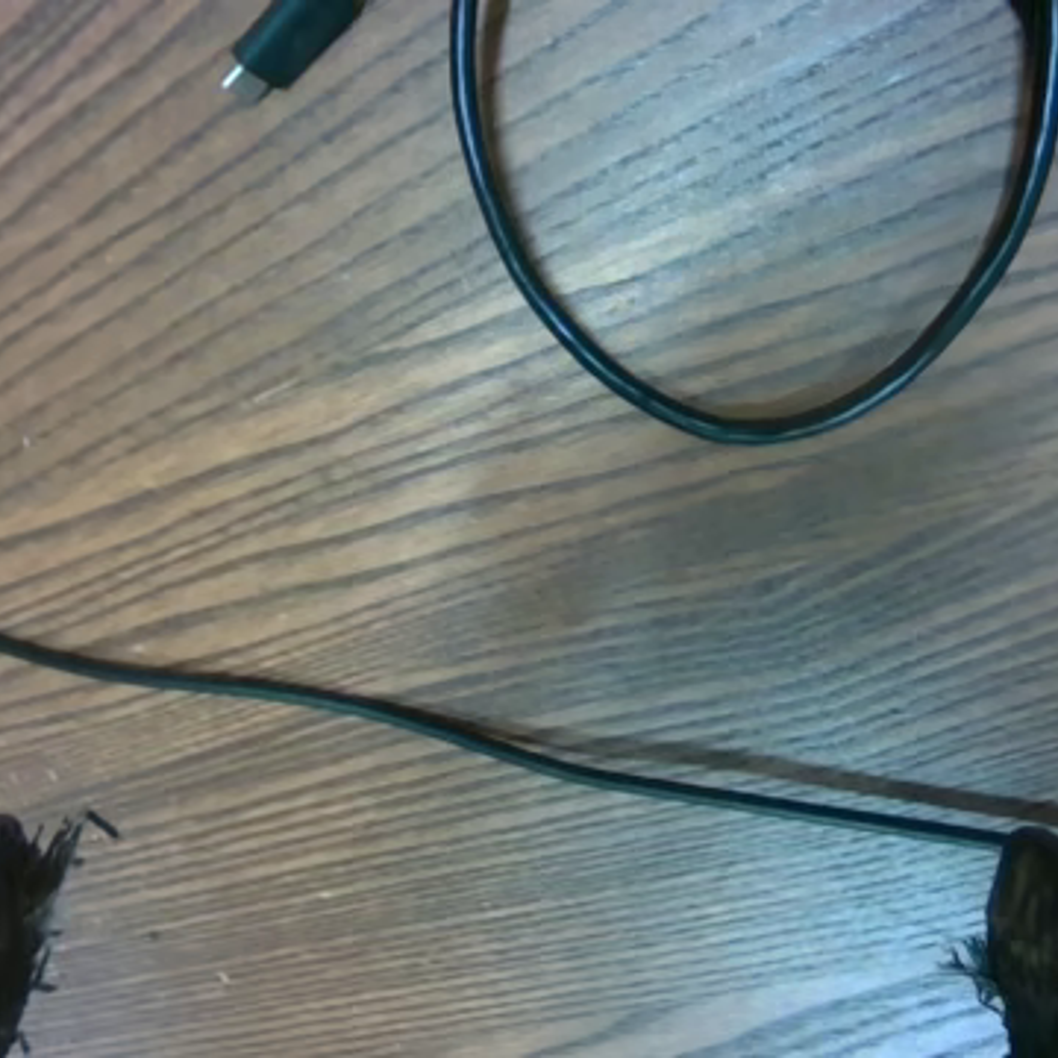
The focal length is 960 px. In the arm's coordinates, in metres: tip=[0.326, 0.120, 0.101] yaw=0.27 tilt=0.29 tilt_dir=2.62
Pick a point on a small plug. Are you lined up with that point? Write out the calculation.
Small plug: pixel (268, 63)
Where the gripper would land: (644, 580)
Offset right in the image ≈ -0.076 m
Offset up in the image ≈ 0.103 m
Image right, in the arm's axes = (cos(yaw), sin(yaw)) = (cos(0.27), sin(0.27)) = (0.964, 0.267)
Image up, in the arm's axes = (-sin(yaw), cos(yaw)) = (-0.267, 0.964)
Move = offset right * image right + offset up * image up = -0.076 * (0.964, 0.267) + 0.103 * (-0.267, 0.964) = (-0.101, 0.079) m
New position = tip + move = (0.326, 0.120) + (-0.101, 0.079) = (0.225, 0.199) m
Distance to move = sqrt((-0.101)^2 + 0.079^2) = 0.128 m
Lined up (within 0.02 m)? 0.128 >= 0.02, so no
